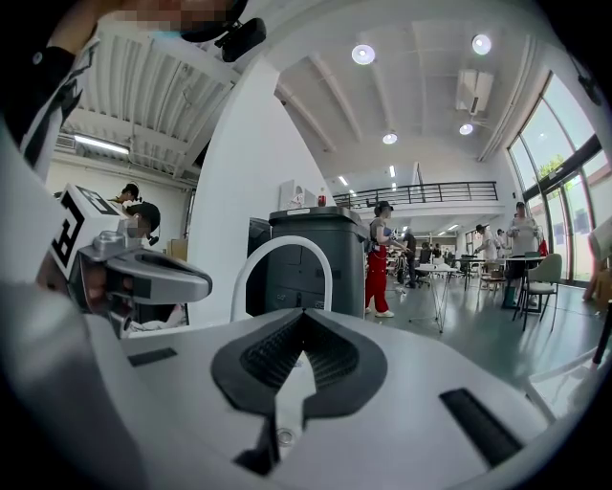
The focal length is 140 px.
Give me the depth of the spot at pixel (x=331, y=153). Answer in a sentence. The z-distance from the camera to the spot at pixel (x=331, y=153) is 5.6 meters.
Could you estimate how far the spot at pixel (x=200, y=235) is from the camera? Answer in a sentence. Looking through the camera, the spot at pixel (x=200, y=235) is about 0.5 meters away.
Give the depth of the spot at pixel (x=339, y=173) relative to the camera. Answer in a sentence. The spot at pixel (x=339, y=173) is at a depth of 5.5 meters.
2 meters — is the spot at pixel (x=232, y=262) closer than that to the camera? yes
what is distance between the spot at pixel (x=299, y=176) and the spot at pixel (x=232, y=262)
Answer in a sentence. A straight line from the spot at pixel (x=299, y=176) to the spot at pixel (x=232, y=262) would be 2.3 meters long.
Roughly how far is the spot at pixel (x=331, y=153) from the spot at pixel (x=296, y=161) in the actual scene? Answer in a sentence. Between the spot at pixel (x=331, y=153) and the spot at pixel (x=296, y=161), the distance is 4.1 meters.
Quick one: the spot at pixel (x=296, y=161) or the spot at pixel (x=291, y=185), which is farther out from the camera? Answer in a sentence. Between the spot at pixel (x=296, y=161) and the spot at pixel (x=291, y=185), the one that lies farther from the camera is the spot at pixel (x=296, y=161).
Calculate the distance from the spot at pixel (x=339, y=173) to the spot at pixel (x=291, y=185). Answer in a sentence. Measured point to point, the spot at pixel (x=339, y=173) and the spot at pixel (x=291, y=185) are 4.2 meters apart.
